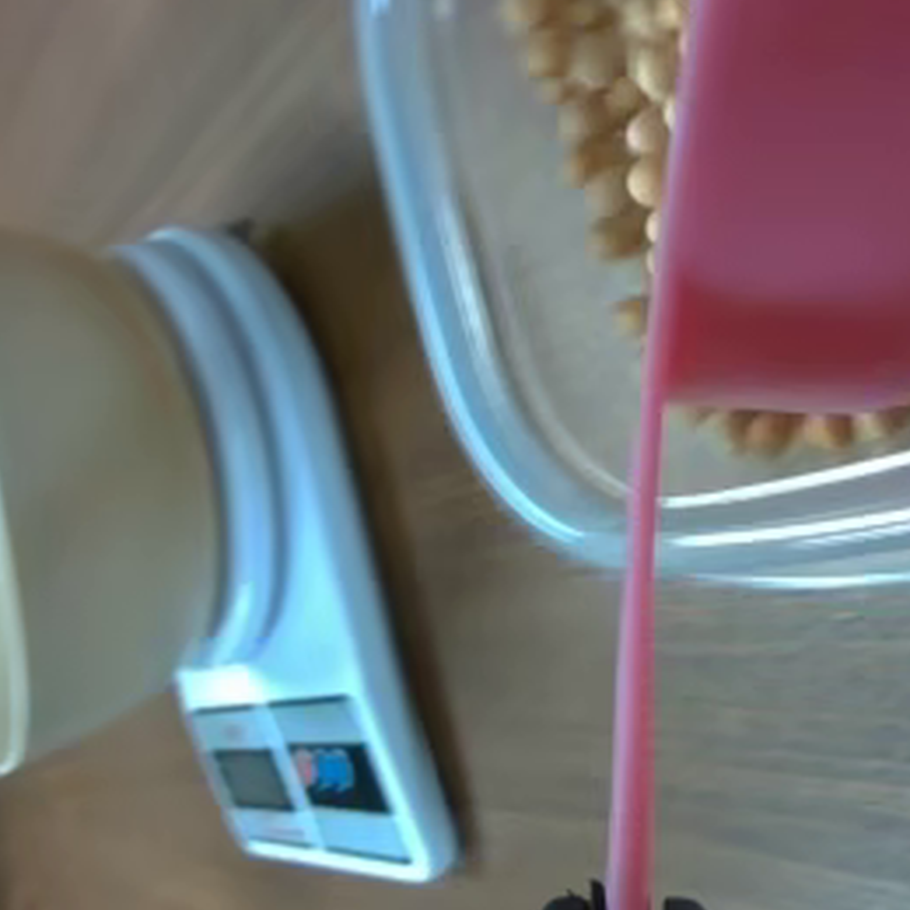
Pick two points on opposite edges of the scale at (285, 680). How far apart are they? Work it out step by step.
True span ≈ 21.2 cm
Opposite edges: (164, 231), (347, 870)
Apparent span = √((347 - 164)² + (870 - 231)²) = 665 px
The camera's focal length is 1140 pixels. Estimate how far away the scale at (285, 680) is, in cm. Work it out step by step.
Depth = focal length × true span / apparent span = 1140 × 21.2 / 665 = 36.3 cm
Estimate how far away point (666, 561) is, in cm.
14.5
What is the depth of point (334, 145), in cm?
32.1
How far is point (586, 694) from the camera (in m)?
0.282
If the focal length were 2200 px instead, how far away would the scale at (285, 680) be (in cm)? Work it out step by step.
Depth = focal length × true span / apparent span = 2200 × 21.2 / 665 = 70.1 cm
